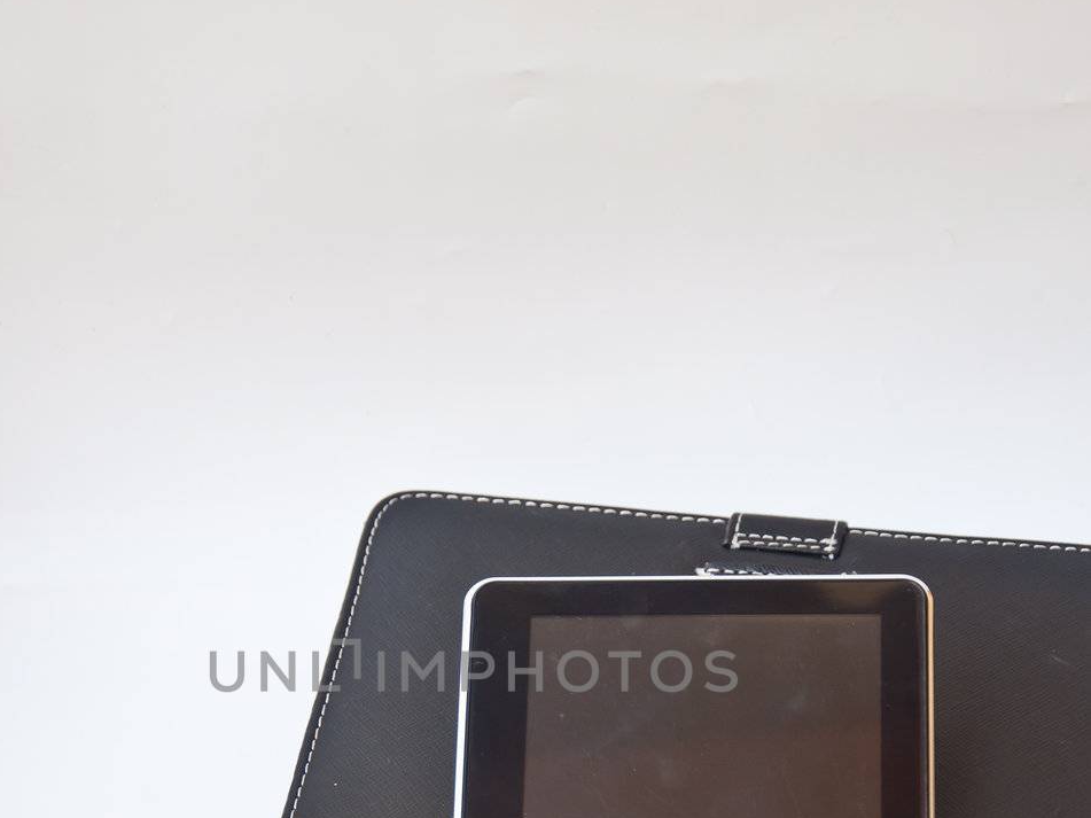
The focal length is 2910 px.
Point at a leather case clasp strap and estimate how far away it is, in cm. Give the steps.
Position in the image: (785, 534)
Edges: (725, 530), (843, 539)
Size in the image = sqrt((843 - 725)^2 + (539 - 530)^2) = 118 px
Physical size: about 3.6 cm
Depth = focal length * physical size / size in the image = 2910 * 3.6 / 118 = 88.8 cm
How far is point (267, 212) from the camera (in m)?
1.072
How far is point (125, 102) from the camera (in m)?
1.057
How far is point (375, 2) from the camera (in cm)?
103.8
